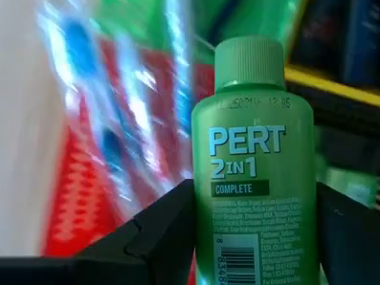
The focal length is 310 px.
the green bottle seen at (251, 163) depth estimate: 8.5 cm
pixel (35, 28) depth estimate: 26.7 cm
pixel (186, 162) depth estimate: 20.7 cm
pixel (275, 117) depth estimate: 8.5 cm
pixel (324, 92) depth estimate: 18.4 cm
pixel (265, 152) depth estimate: 8.4 cm
